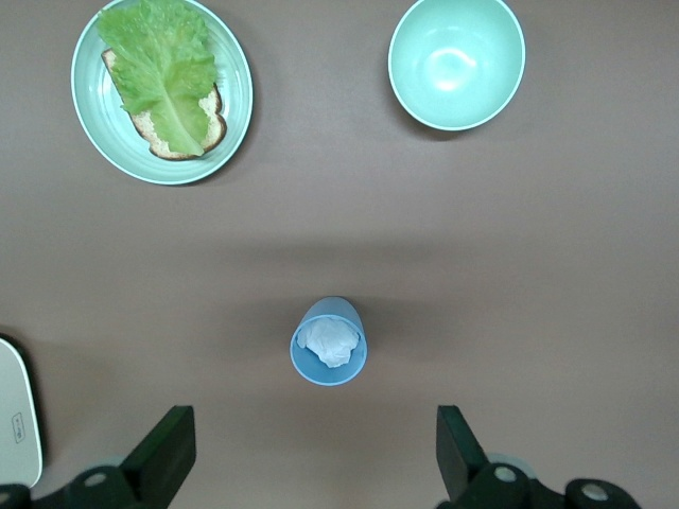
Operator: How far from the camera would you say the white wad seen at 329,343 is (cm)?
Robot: 47.1 centimetres
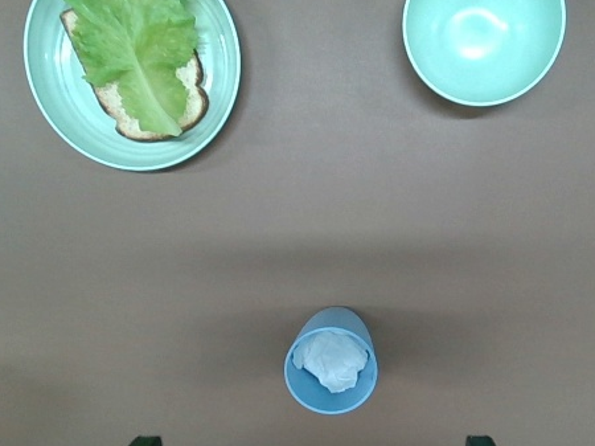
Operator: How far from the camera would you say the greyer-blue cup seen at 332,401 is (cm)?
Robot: 46.0 centimetres
